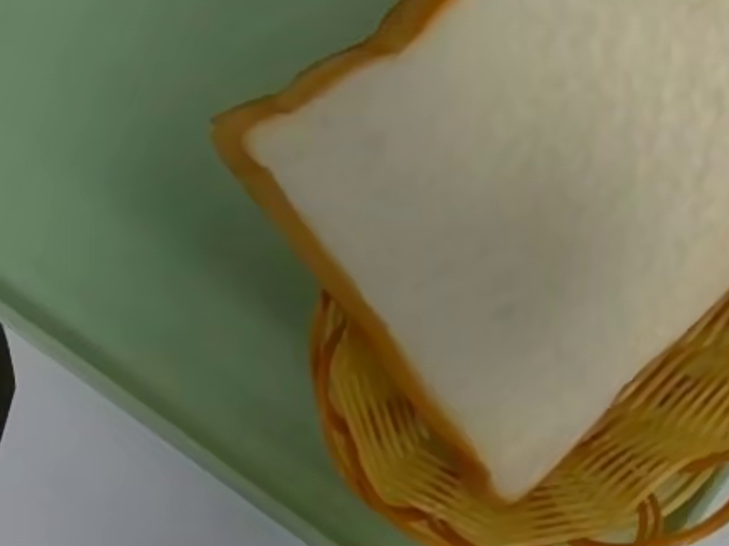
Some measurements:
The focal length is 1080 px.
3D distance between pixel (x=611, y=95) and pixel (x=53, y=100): 15.4 cm
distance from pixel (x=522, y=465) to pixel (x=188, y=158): 12.7 cm
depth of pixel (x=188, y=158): 30.2 cm
